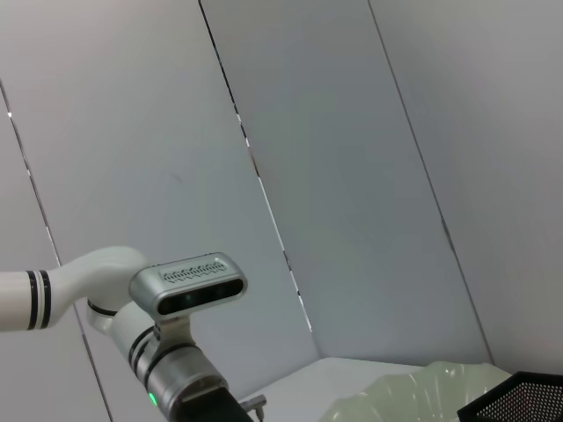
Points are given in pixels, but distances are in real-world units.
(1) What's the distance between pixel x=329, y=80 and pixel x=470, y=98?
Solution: ~25.2 centimeters
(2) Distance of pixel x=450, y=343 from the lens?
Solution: ~78.4 centimeters
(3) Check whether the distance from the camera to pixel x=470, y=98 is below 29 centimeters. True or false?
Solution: False
